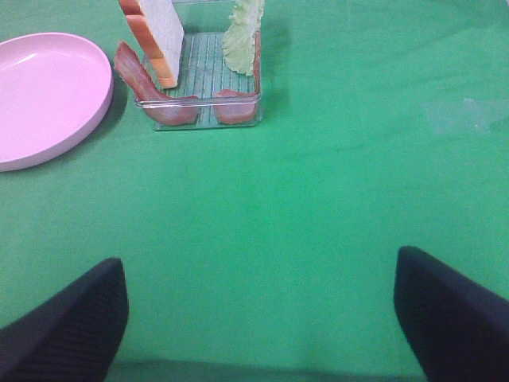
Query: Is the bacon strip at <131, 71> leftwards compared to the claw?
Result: Yes
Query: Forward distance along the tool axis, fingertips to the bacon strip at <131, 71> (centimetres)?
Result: Close to 30.8cm.
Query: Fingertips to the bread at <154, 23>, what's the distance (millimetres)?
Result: It measures 370mm.
